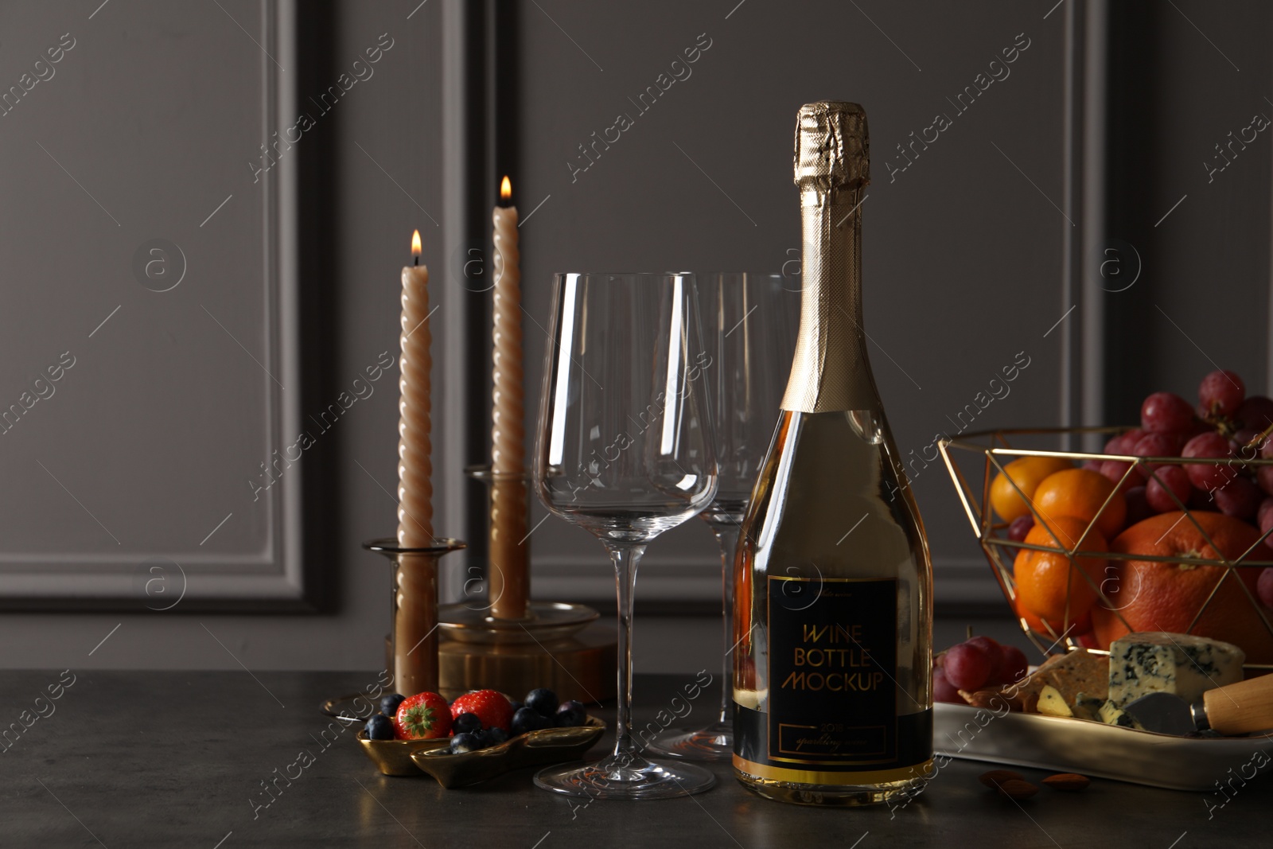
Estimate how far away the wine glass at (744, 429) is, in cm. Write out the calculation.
Endpoints: (751, 274), (698, 760)
Real span ~ 23.5 cm
Span in the image = sqrt((751 - 698)**2 + (760 - 274)**2) = 489 px
Focal length ~ 2790 px
Depth = focal length * real span / span in the image = 2790 * 23.5 / 489 = 134.1 cm
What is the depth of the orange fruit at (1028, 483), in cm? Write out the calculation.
Endpoints: (1068, 459), (1005, 522)
Real span ~ 4.5 cm
Span in the image = sqrt((1068 - 1005)**2 + (522 - 459)**2) = 89 px
Depth = focal length * real span / span in the image = 2790 * 4.5 / 89 = 141.1 cm
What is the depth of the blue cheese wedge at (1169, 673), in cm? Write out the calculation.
Endpoints: (1109, 669), (1244, 662)
Real span ~ 6.2 cm
Span in the image = sqrt((1244 - 1109)**2 + (669 - 662)**2) = 135 px
Depth = focal length * real span / span in the image = 2790 * 6.2 / 135 = 128.1 cm
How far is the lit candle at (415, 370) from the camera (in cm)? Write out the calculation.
Endpoints: (415, 230), (415, 547)
Real span ~ 15.8 cm
Span in the image = 547 - 230 = 317 px
Depth = focal length * real span / span in the image = 2790 * 15.8 / 317 = 139.1 cm
